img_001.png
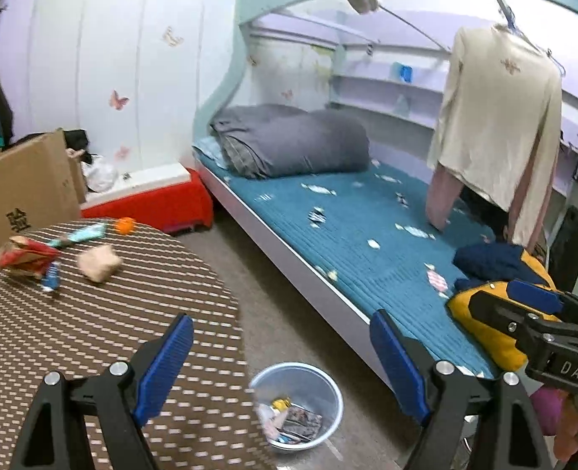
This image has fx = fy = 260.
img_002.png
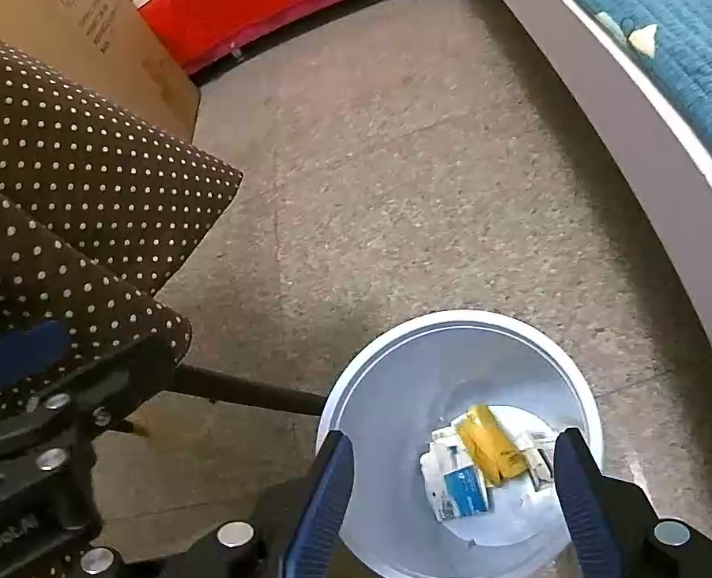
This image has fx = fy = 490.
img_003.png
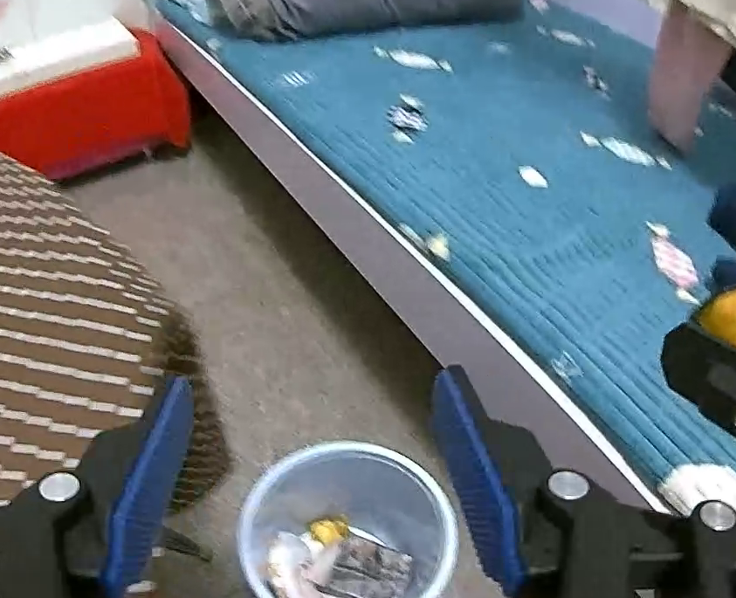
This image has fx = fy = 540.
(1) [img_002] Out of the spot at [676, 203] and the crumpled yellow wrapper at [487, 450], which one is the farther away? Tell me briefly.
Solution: The crumpled yellow wrapper at [487, 450] is deeper.
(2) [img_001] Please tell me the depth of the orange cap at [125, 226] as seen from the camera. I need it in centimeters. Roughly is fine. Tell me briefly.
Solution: Looks like 32 cm.
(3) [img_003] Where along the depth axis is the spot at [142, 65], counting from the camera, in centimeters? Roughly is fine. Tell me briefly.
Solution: Roughly 123 cm from the viewpoint.
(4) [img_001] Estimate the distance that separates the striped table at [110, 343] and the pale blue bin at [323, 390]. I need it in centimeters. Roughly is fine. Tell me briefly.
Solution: Somewhere around 61 cm.
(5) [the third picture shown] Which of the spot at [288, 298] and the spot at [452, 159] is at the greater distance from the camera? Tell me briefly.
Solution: I'd go with the spot at [288, 298].
